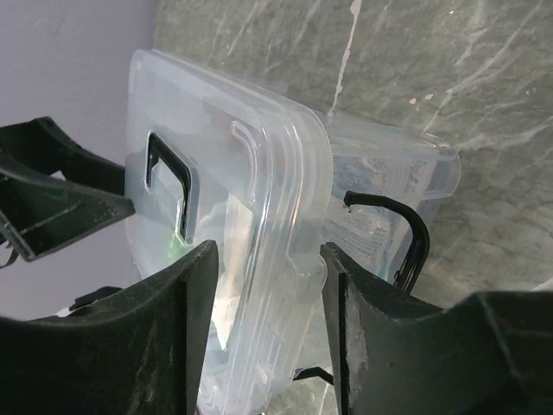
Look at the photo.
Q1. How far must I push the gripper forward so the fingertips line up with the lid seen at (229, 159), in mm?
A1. 25

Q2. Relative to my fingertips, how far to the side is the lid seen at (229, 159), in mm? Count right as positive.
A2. -20

